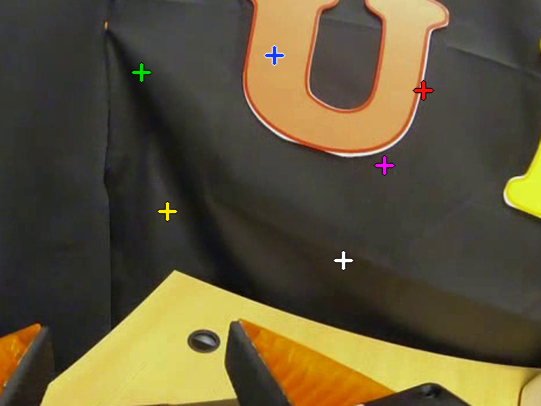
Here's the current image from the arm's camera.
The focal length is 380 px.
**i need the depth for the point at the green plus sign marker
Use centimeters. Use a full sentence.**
The camera is 59.2 centimetres from the point at the green plus sign marker.

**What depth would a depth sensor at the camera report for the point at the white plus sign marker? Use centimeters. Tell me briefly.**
Approximately 59.9 centimetres.

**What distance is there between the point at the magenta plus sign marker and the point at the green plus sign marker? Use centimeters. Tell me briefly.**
That's roughly 44.5 centimetres.

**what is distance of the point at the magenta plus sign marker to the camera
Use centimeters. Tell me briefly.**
It's 52.3 centimetres away.

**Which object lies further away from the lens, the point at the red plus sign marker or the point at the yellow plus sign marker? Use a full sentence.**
I'd go with the point at the yellow plus sign marker.

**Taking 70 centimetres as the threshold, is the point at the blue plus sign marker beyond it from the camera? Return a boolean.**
False

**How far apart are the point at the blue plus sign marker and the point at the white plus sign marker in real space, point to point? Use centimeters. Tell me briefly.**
I get 37.9 centimetres.

